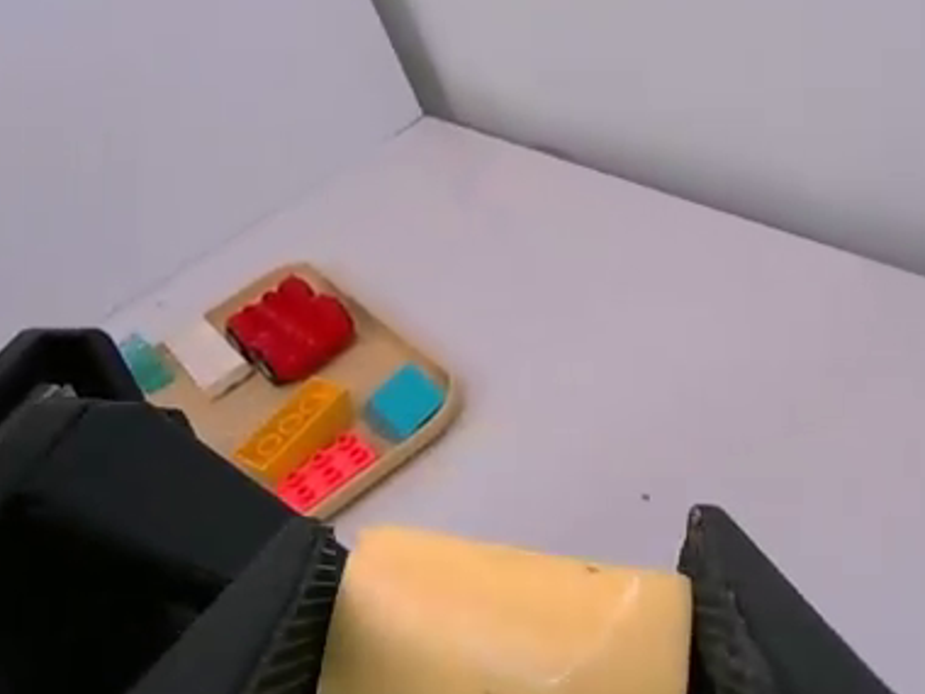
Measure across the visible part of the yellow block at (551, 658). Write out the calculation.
Actual size: about 3.2 cm
Endpoints: (324, 658), (687, 658)
Size in the image = 687 - 324 = 363 px
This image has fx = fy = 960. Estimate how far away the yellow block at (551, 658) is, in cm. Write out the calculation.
Distance from the camera = focal length * actual size / size in the image = 960 * 3.2 / 363 = 8.5 cm
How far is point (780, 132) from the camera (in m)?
0.540
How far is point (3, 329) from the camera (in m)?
0.731
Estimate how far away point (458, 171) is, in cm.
77.4
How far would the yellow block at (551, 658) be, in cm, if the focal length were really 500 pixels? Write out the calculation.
Distance from the camera = focal length * actual size / size in the image = 500 * 3.2 / 363 = 4.4 cm
